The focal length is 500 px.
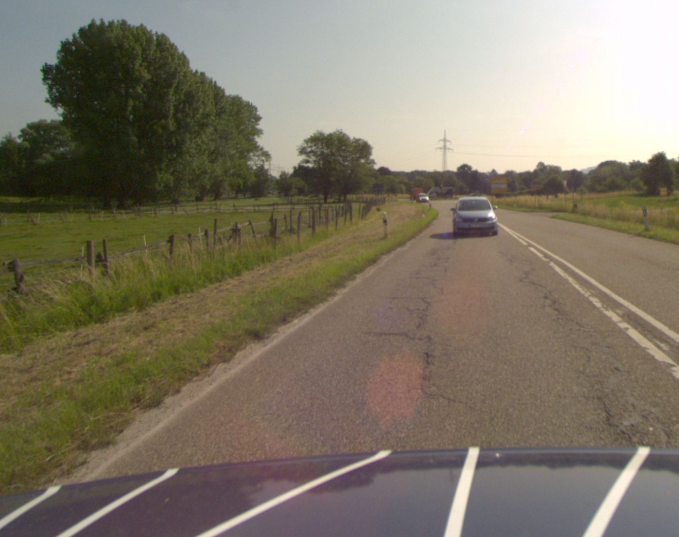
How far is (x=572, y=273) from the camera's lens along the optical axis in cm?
964

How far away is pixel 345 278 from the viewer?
402 inches

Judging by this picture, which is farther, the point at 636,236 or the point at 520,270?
the point at 636,236

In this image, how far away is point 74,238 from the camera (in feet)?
141

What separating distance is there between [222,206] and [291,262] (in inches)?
2578

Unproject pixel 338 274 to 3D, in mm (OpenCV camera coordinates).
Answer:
(83, 105, 10348)

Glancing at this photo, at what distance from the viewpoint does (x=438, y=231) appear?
23.7 meters

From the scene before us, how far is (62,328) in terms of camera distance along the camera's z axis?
31.5 ft

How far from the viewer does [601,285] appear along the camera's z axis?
826 centimetres

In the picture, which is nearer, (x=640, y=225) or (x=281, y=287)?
(x=281, y=287)

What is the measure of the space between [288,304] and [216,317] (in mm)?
1022

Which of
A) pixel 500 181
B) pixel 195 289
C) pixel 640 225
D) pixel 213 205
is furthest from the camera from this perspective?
pixel 213 205

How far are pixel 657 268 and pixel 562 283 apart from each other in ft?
8.62

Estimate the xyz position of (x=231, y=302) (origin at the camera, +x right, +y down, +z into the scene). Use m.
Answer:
(-1.67, 0.52, 9.43)

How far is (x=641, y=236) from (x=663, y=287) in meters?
9.28

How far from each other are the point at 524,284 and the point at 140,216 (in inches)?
2633

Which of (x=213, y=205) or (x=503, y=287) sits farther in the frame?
(x=213, y=205)

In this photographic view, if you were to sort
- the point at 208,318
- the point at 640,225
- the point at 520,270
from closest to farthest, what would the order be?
the point at 208,318 → the point at 520,270 → the point at 640,225

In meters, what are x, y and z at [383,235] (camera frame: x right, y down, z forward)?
(2.03, -1.36, 21.60)

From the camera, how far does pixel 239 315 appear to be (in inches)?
320

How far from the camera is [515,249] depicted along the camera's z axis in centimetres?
1462

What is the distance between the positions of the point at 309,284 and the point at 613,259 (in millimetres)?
7245

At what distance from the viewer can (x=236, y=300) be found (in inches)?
381
